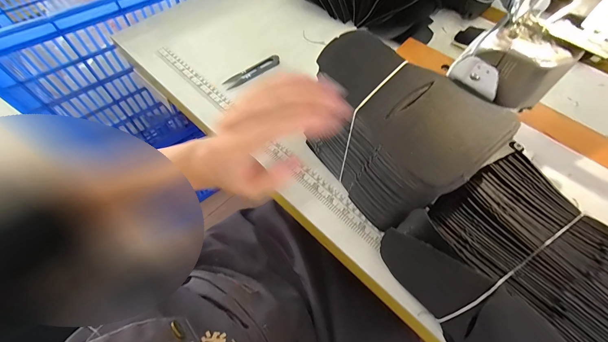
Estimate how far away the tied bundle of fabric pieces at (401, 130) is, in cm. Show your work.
Endpoints: (331, 40), (465, 183)
Real size: about 21.5 cm
Size in the image = sqrt((465 - 331)^2 + (183 - 40)^2) = 196 px
Focal length: about 280 px
Depth = focal length * real size / size in the image = 280 * 21.5 / 196 = 30.7 cm
